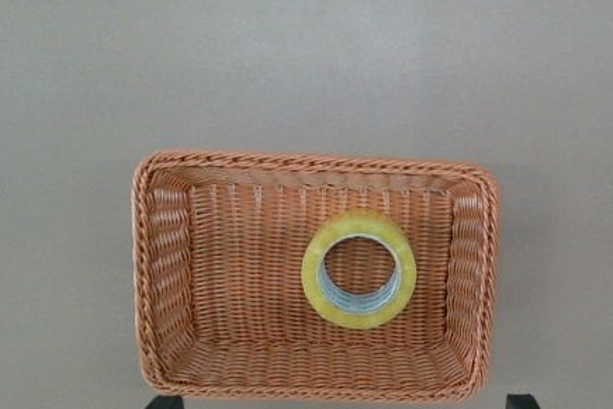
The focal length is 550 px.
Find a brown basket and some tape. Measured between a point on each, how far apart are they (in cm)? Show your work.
Brown basket: at (225, 222), depth ≈ 56.8 cm
Tape: at (356, 311), depth ≈ 54.3 cm
Offset across the image ≈ 16.3 cm
Depth offset = 56.8 − 54.3 = 2.5 cm
Distance = √(offset across the image² + depth offset²) = √(16.3² + 2.5²) = 16.5 cm
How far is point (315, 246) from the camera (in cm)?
52.6
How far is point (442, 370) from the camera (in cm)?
57.5
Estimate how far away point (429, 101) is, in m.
0.560
